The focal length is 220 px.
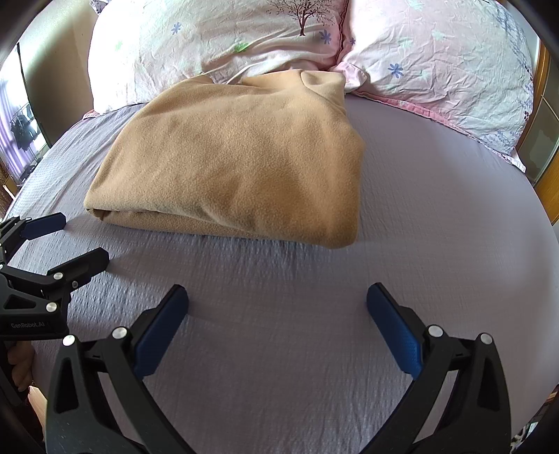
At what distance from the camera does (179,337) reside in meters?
0.097

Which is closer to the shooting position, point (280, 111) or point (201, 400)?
point (201, 400)

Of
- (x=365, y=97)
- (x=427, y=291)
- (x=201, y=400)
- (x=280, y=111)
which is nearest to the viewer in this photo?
(x=201, y=400)

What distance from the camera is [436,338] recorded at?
0.057 meters

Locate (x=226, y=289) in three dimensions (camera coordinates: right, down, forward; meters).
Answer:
(-0.029, 0.035, 0.115)

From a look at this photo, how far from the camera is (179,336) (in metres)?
0.097

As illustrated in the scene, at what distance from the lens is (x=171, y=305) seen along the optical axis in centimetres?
8.9

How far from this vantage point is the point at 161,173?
0.373ft

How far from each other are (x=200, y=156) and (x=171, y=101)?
109 mm

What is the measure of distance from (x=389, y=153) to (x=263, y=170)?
0.162 meters

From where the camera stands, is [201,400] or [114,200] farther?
[114,200]

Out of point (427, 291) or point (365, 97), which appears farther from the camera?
point (365, 97)

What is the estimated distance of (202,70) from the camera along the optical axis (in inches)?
10.12

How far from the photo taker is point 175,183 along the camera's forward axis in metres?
0.108

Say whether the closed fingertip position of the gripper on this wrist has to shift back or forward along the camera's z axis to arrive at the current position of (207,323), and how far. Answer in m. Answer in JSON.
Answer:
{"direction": "back", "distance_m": 0.026}

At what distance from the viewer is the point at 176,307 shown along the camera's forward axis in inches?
3.73

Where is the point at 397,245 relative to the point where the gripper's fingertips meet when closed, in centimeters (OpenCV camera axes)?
(8.0, -2.4, 0.1)

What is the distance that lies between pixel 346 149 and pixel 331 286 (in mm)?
77

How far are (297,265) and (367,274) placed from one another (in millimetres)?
43

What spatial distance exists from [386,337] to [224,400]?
0.085m

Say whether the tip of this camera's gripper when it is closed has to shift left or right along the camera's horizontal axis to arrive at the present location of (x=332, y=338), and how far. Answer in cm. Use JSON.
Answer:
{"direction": "right", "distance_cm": 2.7}

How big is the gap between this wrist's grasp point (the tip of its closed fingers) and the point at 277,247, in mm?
25

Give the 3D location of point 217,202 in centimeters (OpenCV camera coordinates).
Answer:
(-3.0, -1.2, 10.3)

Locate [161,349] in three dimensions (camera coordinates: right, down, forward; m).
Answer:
(-0.050, 0.053, 0.072)

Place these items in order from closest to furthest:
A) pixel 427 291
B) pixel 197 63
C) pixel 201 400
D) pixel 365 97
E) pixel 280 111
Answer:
pixel 201 400 → pixel 427 291 → pixel 280 111 → pixel 197 63 → pixel 365 97

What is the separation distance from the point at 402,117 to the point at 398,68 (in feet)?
0.275

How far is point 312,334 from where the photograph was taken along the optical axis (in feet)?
0.330
